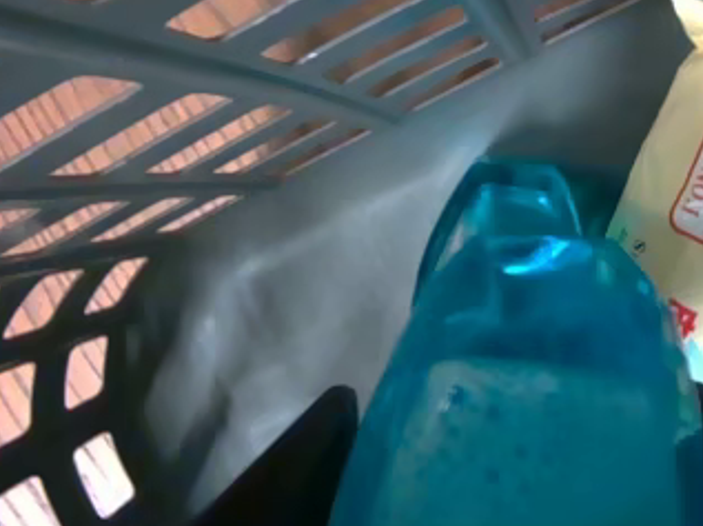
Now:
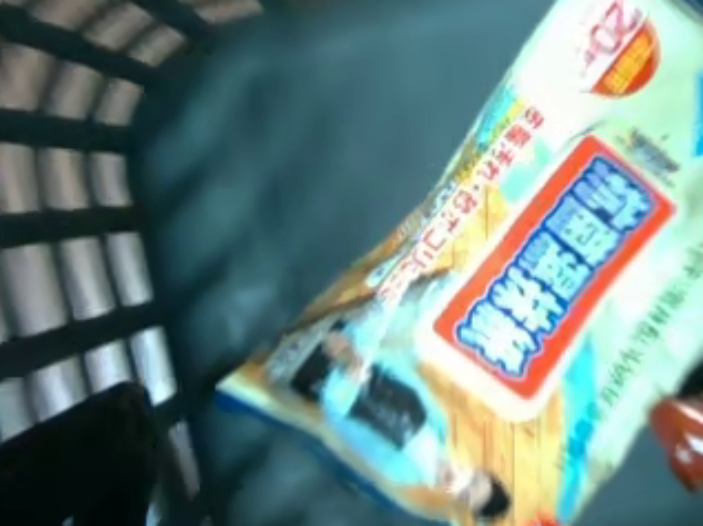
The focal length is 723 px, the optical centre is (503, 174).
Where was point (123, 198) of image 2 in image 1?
[125, 493]
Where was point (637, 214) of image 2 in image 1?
out of view
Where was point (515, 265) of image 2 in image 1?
hidden
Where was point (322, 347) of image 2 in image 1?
out of view
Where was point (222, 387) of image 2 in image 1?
out of view
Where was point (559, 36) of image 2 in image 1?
[691, 169]
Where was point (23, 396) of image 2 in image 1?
out of view
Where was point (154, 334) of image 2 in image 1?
out of view
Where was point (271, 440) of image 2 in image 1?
out of view
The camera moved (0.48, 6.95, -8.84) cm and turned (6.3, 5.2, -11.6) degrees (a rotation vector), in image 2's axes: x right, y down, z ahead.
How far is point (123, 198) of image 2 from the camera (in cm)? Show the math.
In image 1: (125, 493)
Lens distortion: small
With the camera's turn undone = (125, 493) rotated by (-6.3, -5.2, 11.6) degrees = (-59, 514)
Disparity in y = 514 - 198 = 316 px
Pixels from centre = 514 - 174 = 340 px
Depth = (focal length * move down - pixels from centre * move ahead) / disparity = (723 * 6.95 - 340 * (-8.84)) / 316 = (5024.85 - (-3005.6)) / 316 = 8030.45 / 316 = 25.4 cm
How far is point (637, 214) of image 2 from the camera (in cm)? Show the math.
In image 1: out of view, so can't triangulate
Estimated depth: about 24.4 cm
